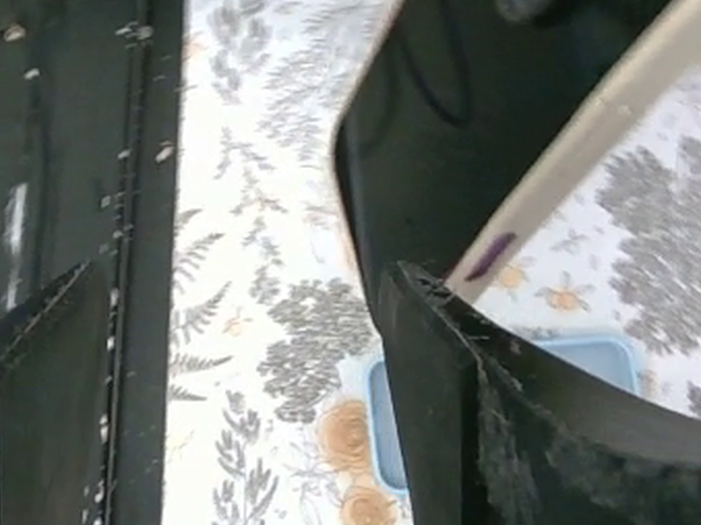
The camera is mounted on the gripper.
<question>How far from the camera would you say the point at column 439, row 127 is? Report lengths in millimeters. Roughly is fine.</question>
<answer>Approx. 187 millimetres</answer>
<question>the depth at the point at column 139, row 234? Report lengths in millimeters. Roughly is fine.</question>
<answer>Approx. 477 millimetres</answer>
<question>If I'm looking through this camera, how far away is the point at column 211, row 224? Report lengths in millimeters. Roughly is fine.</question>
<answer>Approx. 479 millimetres</answer>
